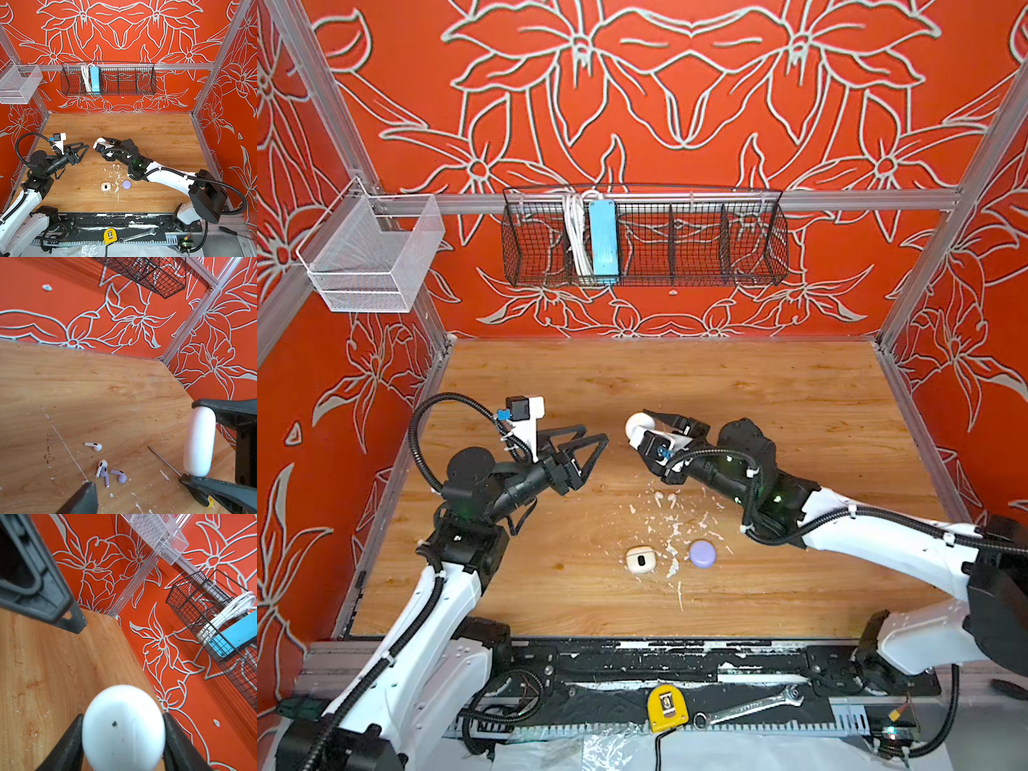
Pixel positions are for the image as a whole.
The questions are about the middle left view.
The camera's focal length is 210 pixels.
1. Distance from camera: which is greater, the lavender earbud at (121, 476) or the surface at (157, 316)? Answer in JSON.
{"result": "surface at (157, 316)"}
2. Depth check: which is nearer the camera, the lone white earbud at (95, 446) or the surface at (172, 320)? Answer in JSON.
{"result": "lone white earbud at (95, 446)"}
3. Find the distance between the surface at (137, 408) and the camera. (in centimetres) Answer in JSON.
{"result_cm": 60.7}
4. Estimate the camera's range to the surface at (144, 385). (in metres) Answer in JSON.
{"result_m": 0.721}
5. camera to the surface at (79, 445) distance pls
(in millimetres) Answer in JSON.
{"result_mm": 438}
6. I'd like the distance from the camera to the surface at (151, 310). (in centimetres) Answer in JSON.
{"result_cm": 74.9}
